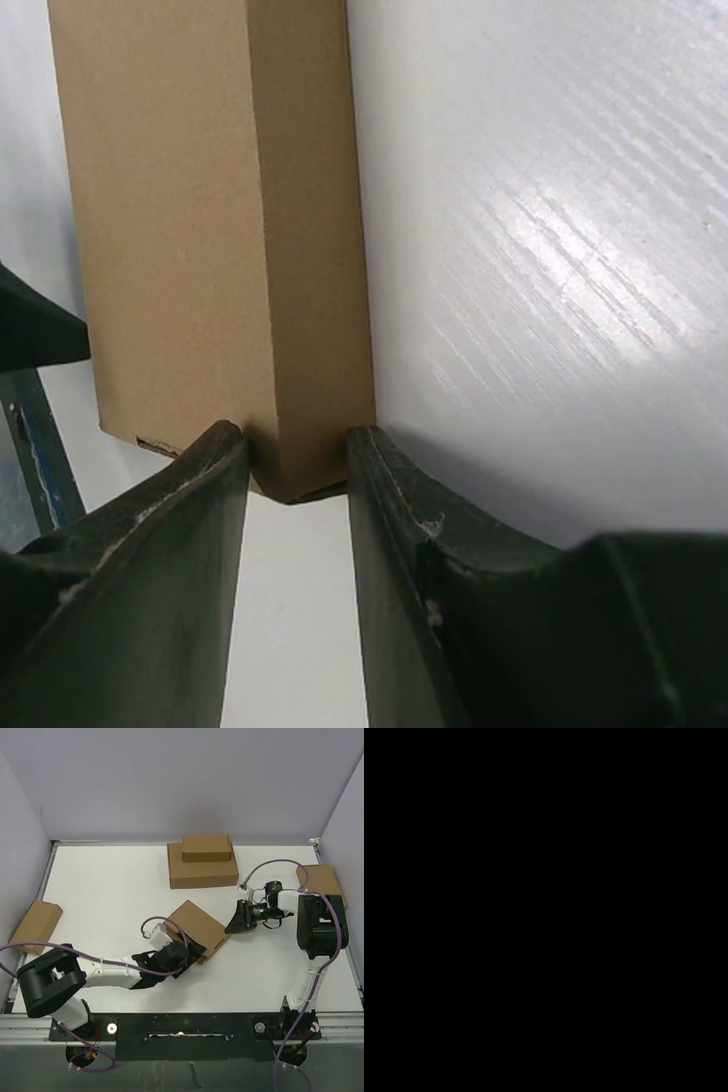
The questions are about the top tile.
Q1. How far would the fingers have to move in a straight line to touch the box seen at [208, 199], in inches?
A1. 2.5

